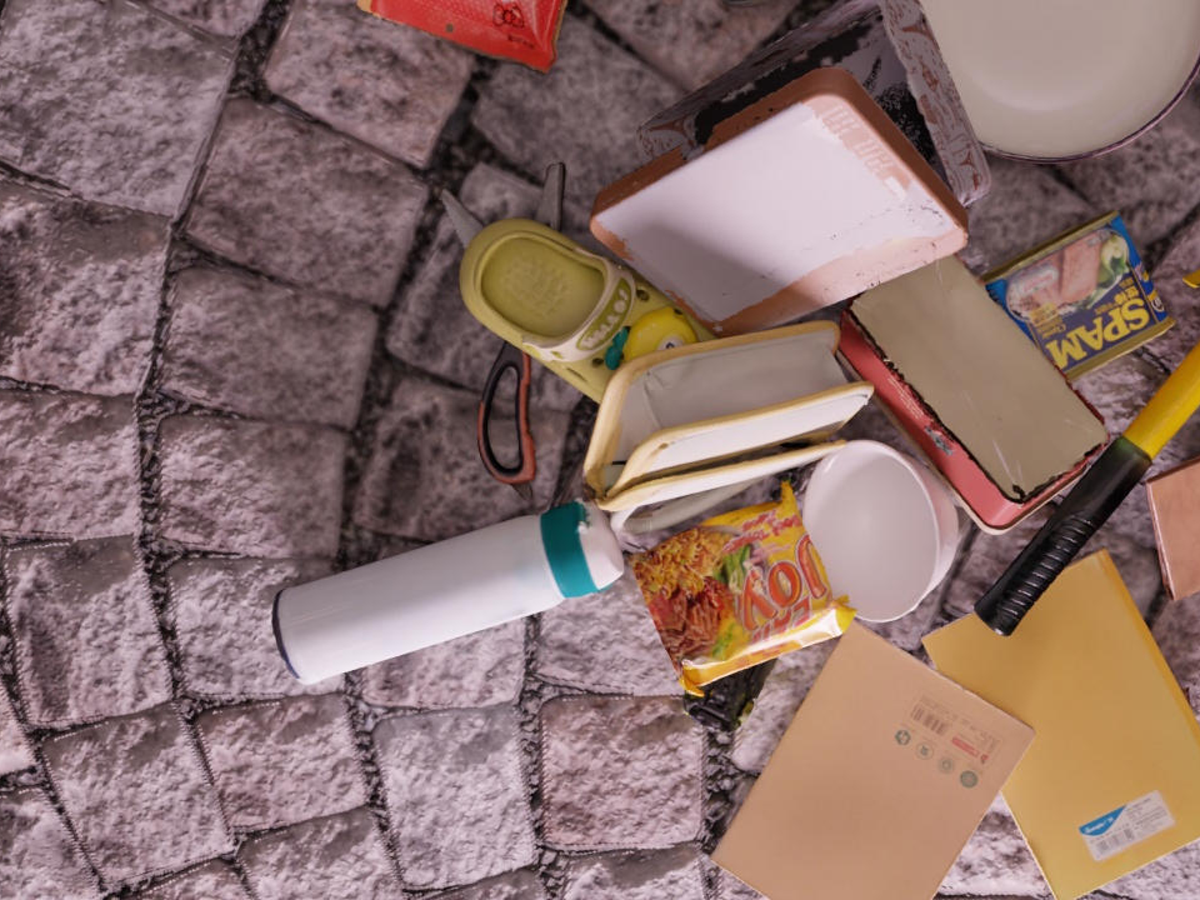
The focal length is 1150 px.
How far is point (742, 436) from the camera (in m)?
0.691
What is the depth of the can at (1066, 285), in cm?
74.6
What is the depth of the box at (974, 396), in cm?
70.4
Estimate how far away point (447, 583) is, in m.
0.730
